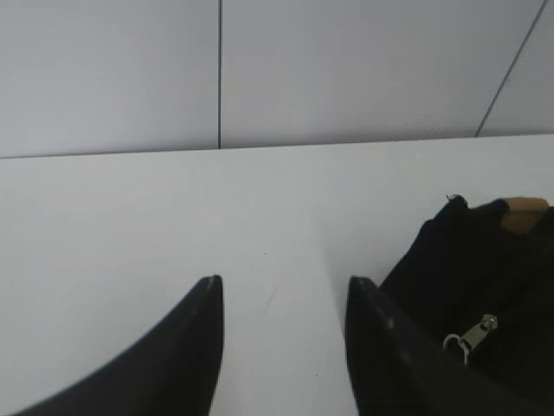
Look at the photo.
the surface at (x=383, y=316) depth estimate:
9.4 centimeters
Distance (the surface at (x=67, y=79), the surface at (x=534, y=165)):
57.4 centimeters
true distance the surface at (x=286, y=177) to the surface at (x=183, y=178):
11.6 centimeters
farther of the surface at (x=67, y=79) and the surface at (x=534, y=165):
the surface at (x=534, y=165)
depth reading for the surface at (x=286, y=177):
49.0 centimeters
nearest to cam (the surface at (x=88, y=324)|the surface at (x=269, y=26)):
the surface at (x=88, y=324)
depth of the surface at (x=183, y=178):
47.0 centimeters
